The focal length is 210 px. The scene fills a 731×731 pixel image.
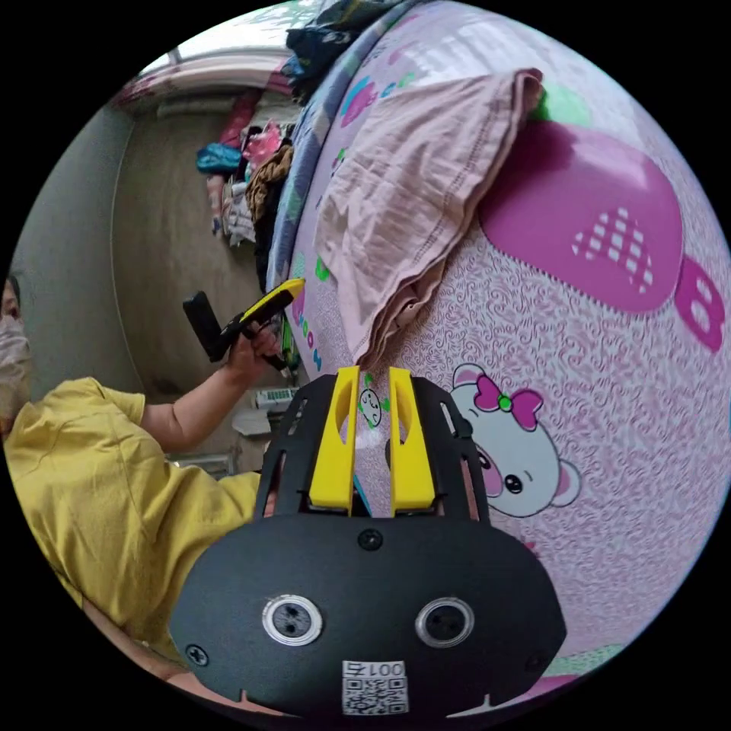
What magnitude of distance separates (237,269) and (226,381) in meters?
2.295

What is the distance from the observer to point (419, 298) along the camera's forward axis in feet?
0.596

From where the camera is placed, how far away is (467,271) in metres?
0.144

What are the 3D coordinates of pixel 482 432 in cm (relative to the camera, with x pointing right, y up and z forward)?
(8.7, -4.4, 14.6)

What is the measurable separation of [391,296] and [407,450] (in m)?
0.143

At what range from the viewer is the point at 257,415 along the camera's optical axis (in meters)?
2.632

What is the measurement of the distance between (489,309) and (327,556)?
0.528ft

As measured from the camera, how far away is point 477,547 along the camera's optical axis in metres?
0.039

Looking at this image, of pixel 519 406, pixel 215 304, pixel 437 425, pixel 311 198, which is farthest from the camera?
pixel 215 304

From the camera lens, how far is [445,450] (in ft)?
0.242

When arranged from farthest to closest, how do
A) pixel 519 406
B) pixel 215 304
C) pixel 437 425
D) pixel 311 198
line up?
pixel 215 304, pixel 311 198, pixel 519 406, pixel 437 425

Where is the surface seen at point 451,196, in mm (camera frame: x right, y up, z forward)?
(64, 133, 122)

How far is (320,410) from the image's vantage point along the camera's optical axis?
3.57 inches

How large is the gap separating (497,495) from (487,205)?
22.1 centimetres

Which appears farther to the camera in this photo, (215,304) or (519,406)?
(215,304)

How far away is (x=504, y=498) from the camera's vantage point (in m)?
0.126

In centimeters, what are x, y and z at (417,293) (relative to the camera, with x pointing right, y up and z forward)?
(4.5, 7.2, 18.2)

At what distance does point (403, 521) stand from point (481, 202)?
0.201m

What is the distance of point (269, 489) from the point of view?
0.204 ft

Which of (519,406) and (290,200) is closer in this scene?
(519,406)

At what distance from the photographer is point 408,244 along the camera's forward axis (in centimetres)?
16.9

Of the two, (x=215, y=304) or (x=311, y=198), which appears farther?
(x=215, y=304)

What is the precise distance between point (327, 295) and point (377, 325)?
183mm
